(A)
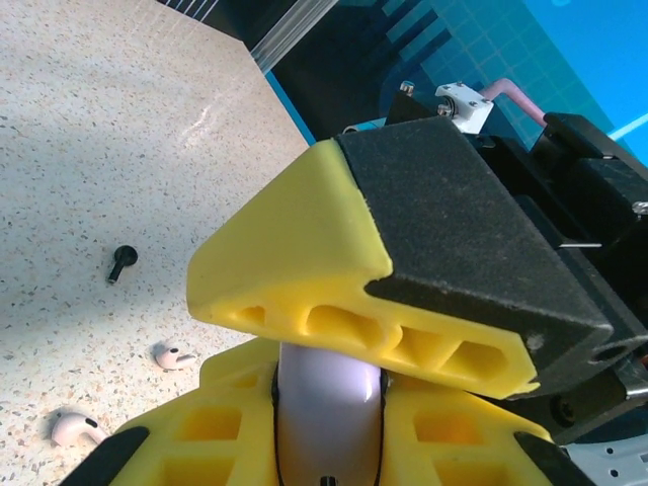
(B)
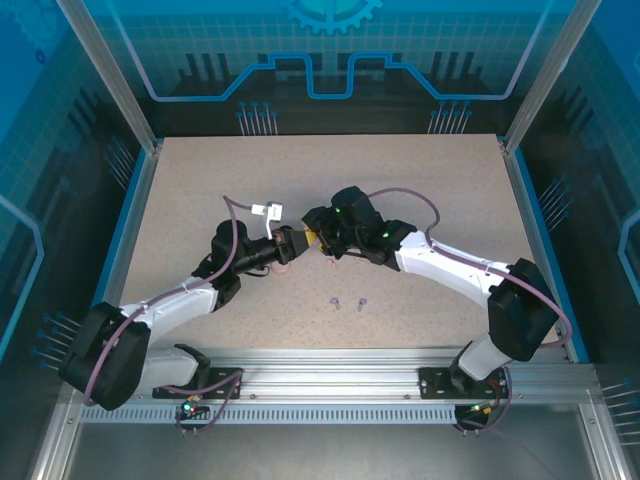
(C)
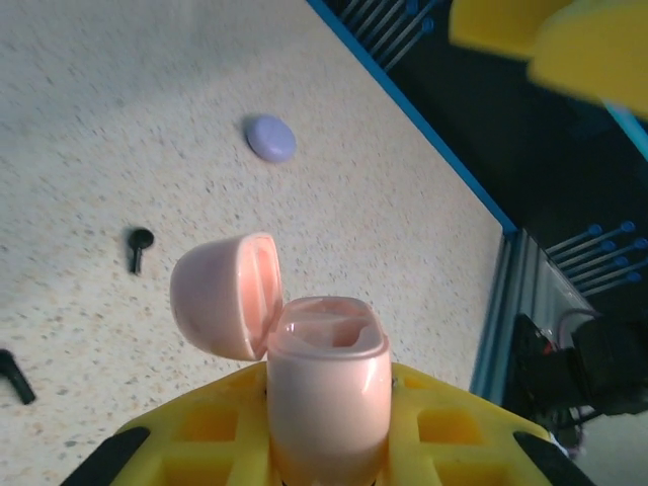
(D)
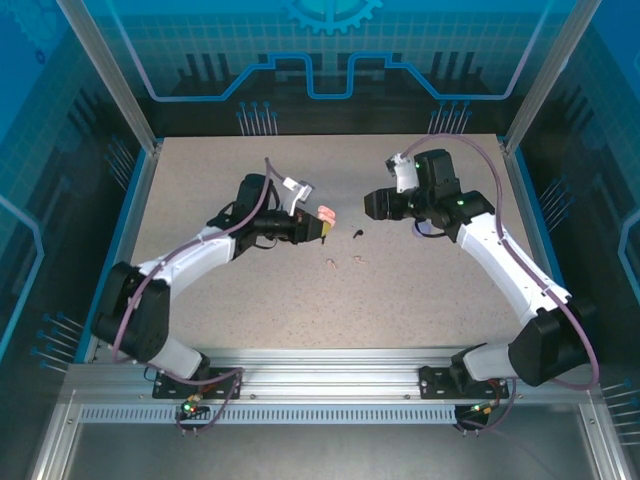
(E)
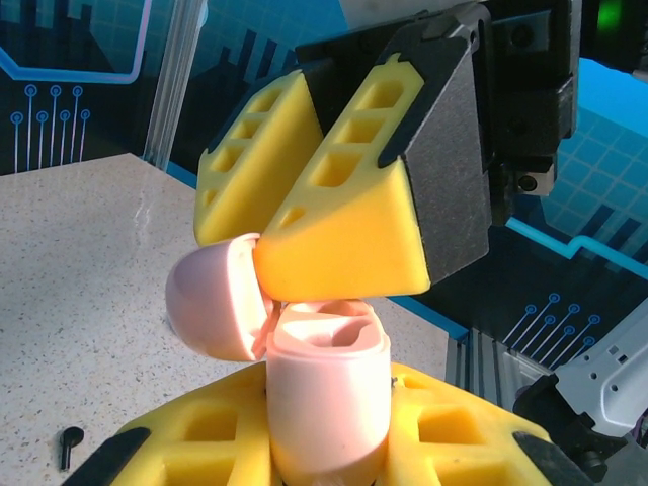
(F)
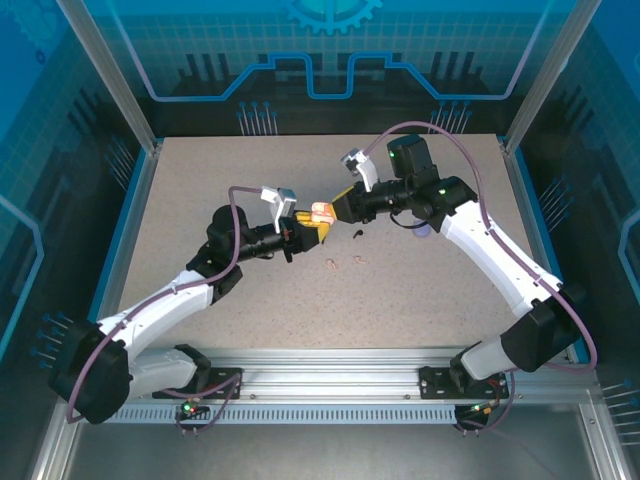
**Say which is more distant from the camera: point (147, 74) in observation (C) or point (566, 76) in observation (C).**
point (147, 74) in observation (C)

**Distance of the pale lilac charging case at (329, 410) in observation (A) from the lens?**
0.069 m

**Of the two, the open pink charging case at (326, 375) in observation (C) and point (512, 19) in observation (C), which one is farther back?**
point (512, 19) in observation (C)

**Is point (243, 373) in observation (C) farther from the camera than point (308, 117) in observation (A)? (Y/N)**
N

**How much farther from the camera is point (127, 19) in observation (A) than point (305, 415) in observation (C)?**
0.420 m

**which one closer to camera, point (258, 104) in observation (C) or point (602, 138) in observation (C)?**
point (258, 104) in observation (C)

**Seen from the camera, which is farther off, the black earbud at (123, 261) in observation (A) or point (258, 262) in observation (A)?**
the black earbud at (123, 261) in observation (A)

